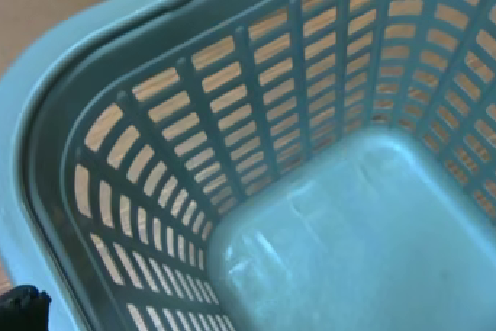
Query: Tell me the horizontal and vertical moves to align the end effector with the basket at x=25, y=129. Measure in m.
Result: 0.100 meters to the left, 0.003 meters up
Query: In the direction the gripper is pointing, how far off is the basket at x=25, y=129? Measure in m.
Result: 0.086 meters
